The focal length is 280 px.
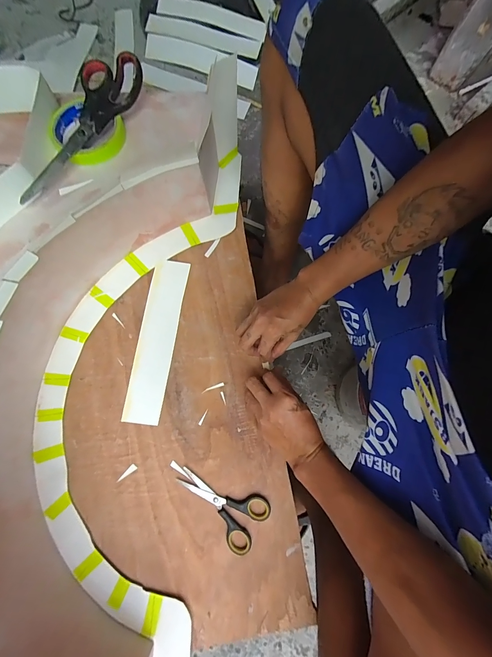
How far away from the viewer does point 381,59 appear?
288mm

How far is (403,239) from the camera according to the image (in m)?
0.299

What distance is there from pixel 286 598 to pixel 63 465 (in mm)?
364

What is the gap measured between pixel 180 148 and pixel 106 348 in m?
0.314

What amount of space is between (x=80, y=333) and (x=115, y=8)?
1197 mm

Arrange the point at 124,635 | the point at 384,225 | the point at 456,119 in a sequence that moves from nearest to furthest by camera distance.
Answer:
the point at 384,225, the point at 124,635, the point at 456,119

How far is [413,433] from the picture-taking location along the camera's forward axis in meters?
0.315

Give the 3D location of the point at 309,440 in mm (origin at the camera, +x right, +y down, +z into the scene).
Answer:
(82, 146, 372)

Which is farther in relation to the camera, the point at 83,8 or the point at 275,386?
the point at 83,8

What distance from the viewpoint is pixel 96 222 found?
397 millimetres

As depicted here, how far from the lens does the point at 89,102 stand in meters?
0.365

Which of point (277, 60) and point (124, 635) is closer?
point (277, 60)

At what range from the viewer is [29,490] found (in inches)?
15.73

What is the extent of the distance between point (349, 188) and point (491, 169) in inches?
5.50

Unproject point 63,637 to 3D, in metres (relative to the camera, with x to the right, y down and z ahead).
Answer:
(-0.202, 0.341, 0.315)

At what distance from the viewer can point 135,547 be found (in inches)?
15.54

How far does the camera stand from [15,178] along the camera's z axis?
0.332 m

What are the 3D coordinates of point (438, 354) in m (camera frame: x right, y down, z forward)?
(0.193, 0.027, 0.286)

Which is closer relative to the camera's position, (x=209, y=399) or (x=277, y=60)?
(x=277, y=60)

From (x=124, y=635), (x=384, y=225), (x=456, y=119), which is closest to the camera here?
(x=384, y=225)

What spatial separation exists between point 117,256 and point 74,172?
0.442ft

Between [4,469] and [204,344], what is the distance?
306mm

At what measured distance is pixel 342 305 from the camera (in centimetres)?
40.2
